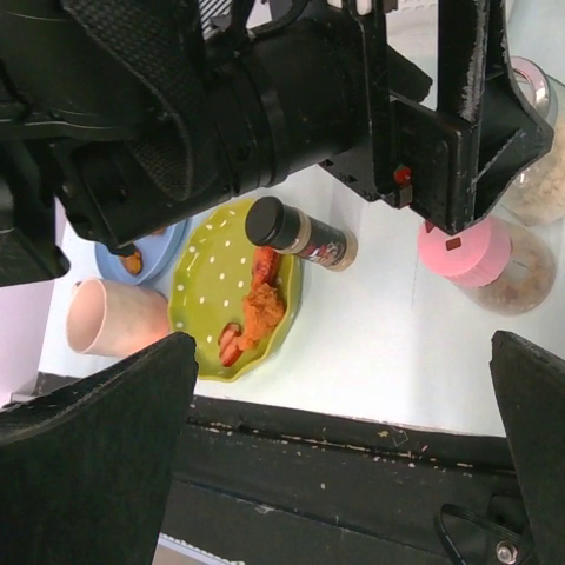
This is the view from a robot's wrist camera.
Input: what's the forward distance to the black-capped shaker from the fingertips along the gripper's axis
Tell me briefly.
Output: About 210mm along the axis.
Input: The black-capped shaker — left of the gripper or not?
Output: yes
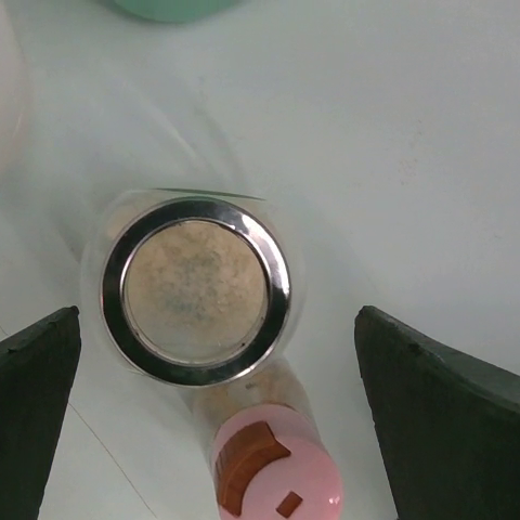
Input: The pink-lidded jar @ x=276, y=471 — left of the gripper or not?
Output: no
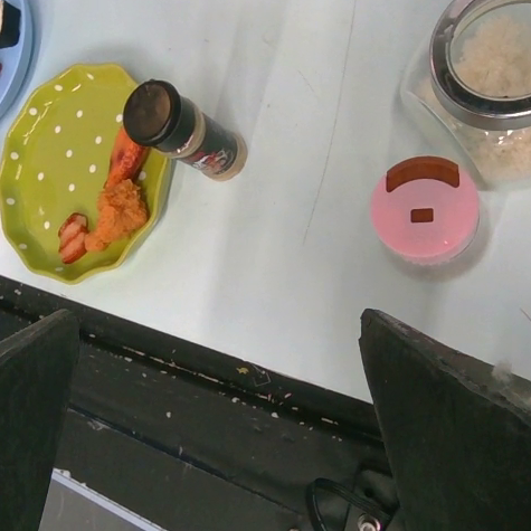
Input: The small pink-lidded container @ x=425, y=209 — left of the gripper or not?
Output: no
